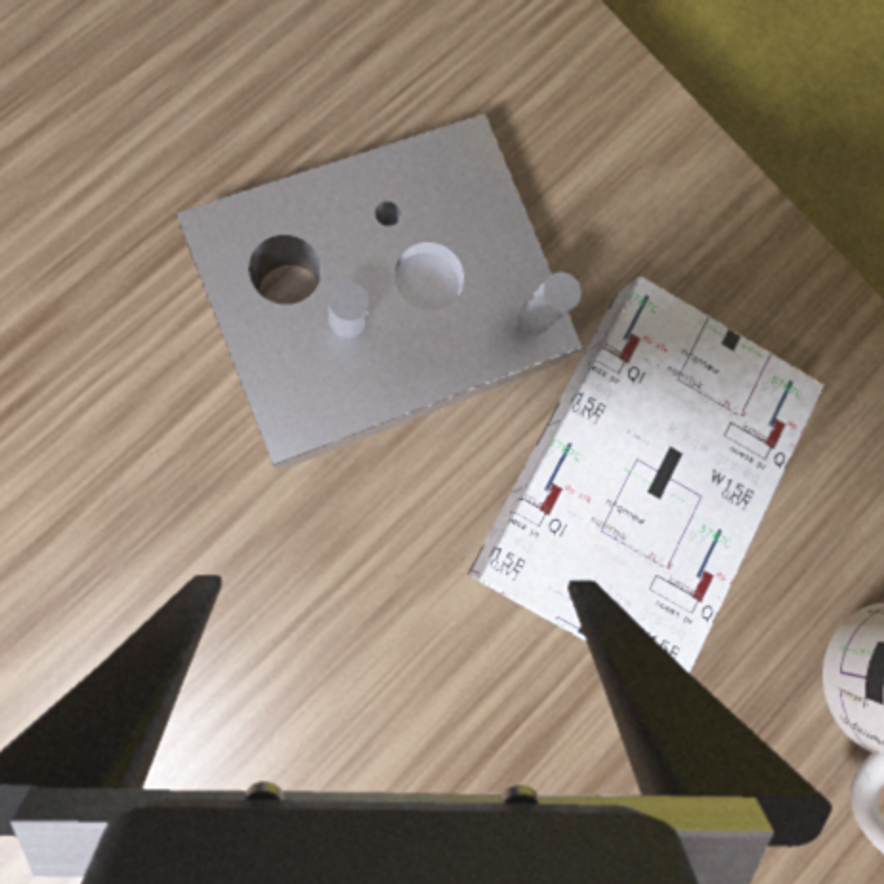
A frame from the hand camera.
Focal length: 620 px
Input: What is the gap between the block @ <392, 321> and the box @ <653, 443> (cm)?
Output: 0.9 centimeters.
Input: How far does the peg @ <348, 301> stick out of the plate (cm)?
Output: 2.3 centimeters.
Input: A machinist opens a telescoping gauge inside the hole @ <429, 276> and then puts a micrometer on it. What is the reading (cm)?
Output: 3.0 centimeters.
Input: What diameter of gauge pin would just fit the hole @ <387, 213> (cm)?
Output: 1.1 centimeters.
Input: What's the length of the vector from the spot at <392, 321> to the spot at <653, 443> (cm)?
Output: 12.7 centimeters.
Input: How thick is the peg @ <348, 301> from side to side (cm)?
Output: 1.5 centimeters.
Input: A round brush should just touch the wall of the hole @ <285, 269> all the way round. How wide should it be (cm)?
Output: 3.0 centimeters.
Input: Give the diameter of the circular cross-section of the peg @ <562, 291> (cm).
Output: 1.5 centimeters.
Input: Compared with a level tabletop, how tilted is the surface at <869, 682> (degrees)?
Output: 84 deg.
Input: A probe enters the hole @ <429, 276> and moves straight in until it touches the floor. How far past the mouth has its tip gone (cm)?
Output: 1.0 centimeters.
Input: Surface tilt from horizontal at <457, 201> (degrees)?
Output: 0 deg.
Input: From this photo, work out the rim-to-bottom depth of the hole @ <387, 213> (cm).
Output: 2.0 centimeters.
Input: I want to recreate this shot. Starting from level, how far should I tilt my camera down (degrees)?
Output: 78 deg.
